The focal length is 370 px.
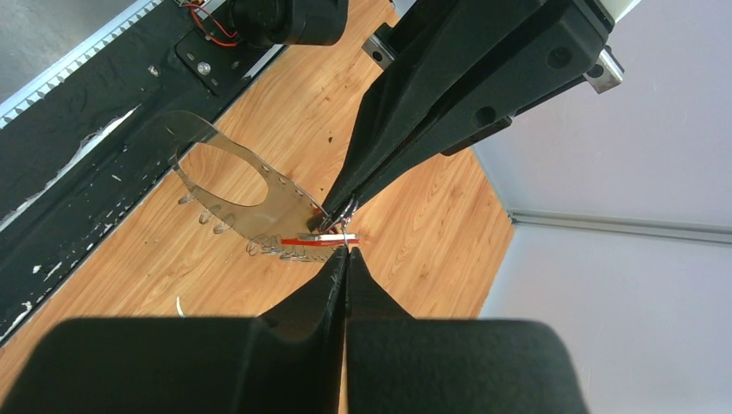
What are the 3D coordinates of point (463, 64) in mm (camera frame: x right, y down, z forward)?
(38, -53, 139)

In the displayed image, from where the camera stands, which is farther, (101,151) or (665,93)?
(665,93)

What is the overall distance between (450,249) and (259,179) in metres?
0.45

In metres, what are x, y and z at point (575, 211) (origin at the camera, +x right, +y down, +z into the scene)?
(0.506, 0.016, 0.878)

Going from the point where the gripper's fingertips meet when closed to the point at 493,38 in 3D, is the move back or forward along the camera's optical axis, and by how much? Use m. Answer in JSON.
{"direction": "back", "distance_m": 0.018}

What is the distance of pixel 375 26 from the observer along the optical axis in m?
0.59

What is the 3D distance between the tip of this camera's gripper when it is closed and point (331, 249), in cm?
1.4

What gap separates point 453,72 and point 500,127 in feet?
0.17

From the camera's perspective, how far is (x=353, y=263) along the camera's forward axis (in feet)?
0.39

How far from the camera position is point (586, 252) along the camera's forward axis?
2.775 ft

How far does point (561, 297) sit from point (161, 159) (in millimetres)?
816

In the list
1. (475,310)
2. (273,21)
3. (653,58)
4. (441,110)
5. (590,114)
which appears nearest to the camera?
(441,110)

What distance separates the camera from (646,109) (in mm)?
600

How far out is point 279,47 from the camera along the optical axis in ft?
1.58

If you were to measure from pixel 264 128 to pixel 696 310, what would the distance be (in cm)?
80.6

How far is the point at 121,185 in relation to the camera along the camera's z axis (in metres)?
0.38

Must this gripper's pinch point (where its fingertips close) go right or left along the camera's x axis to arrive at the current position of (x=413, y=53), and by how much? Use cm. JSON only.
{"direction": "right", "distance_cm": 2.9}

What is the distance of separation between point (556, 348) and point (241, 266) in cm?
47.0

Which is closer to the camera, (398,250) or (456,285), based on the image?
(398,250)

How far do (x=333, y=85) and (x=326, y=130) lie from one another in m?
0.07

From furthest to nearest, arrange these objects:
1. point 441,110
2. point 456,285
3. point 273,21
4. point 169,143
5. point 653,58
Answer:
1. point 456,285
2. point 653,58
3. point 169,143
4. point 273,21
5. point 441,110

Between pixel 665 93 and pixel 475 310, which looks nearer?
pixel 665 93

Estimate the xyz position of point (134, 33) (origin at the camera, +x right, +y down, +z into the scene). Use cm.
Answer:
(-22.9, -17.3, 37.0)

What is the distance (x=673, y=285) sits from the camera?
2.322 ft

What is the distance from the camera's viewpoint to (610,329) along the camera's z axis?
2.365 ft

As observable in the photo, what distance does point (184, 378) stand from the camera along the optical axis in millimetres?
30

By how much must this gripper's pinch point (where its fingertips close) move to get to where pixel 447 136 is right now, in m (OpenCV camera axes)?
(0.041, -0.048, 0.005)
